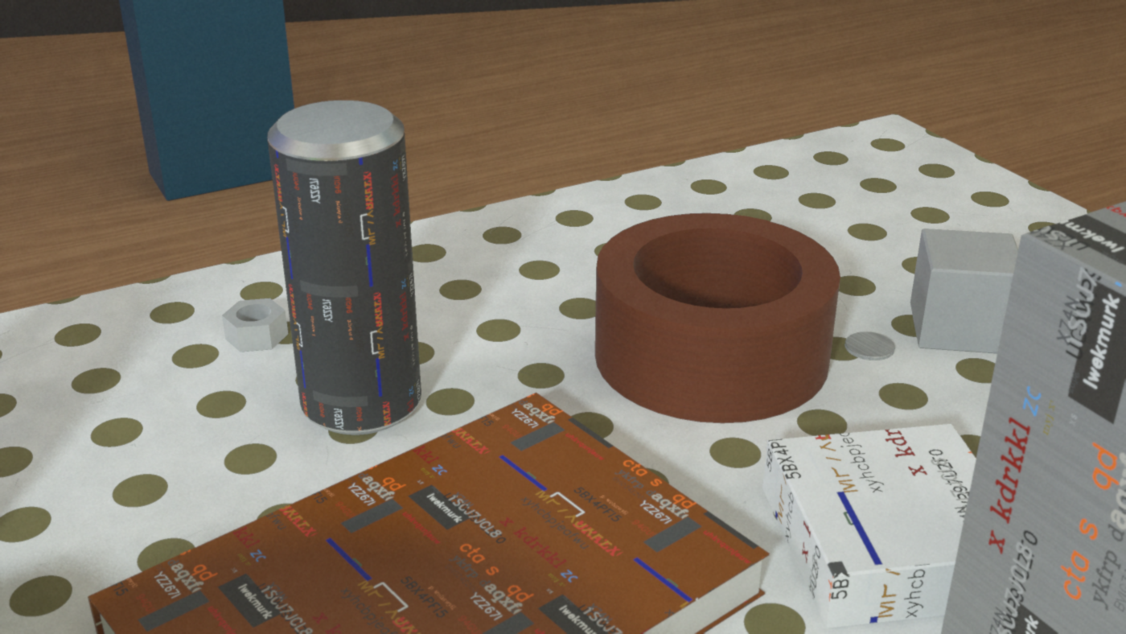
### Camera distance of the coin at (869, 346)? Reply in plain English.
I'd say 61.7 cm.

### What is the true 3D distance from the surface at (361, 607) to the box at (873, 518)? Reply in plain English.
Roughly 18.5 cm in a straight line.

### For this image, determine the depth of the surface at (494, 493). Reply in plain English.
49.2 cm or so.

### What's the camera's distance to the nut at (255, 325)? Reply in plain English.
That's 61.0 cm.

